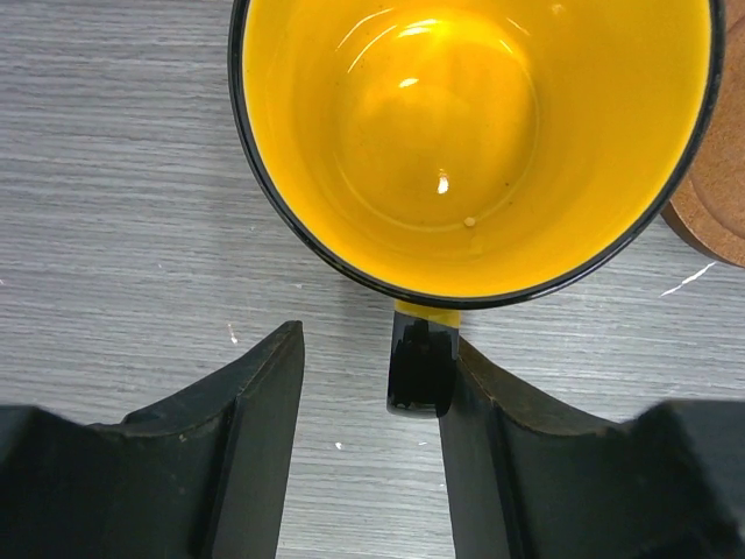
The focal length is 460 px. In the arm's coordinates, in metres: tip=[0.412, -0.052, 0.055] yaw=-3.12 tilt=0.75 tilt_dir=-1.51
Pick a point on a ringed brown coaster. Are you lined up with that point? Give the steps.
Ringed brown coaster: at (704, 212)
Spot straight below the gripper: (369, 310)
Gap right in the image: about 0.122 m
Gap up in the image: about 0.042 m
Image right, in the arm's axes = (cos(yaw), sin(yaw)) = (cos(-3.12), sin(-3.12)) = (-1.000, -0.022)
Image up, in the arm's axes = (-sin(yaw), cos(yaw)) = (0.022, -1.000)
Move = gap right * image right + gap up * image up = 0.122 * (-1.000, -0.022) + 0.042 * (0.022, -1.000) = (-0.121, -0.045) m
New position = tip + move = (0.412, -0.052) + (-0.121, -0.045) = (0.291, -0.097) m
Distance to move = sqrt((-0.121)^2 + (-0.045)^2) = 0.129 m
Lined up (within 0.02 m)? 0.129 >= 0.02, so no
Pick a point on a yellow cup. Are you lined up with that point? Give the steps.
Yellow cup: at (463, 151)
Spot straight below the gripper: (369, 310)
Gap right in the image: about 0.032 m
Gap up in the image: about 0.061 m
Image right, in the arm's axes = (cos(yaw), sin(yaw)) = (cos(-3.12), sin(-3.12)) = (-1.000, -0.022)
Image up, in the arm's axes = (-sin(yaw), cos(yaw)) = (0.022, -1.000)
Move = gap right * image right + gap up * image up = 0.032 * (-1.000, -0.022) + 0.061 * (0.022, -1.000) = (-0.031, -0.062) m
New position = tip + move = (0.412, -0.052) + (-0.031, -0.062) = (0.381, -0.114) m
Distance to move = sqrt((-0.031)^2 + (-0.062)^2) = 0.069 m
Lined up (within 0.02 m)? 0.069 >= 0.02, so no
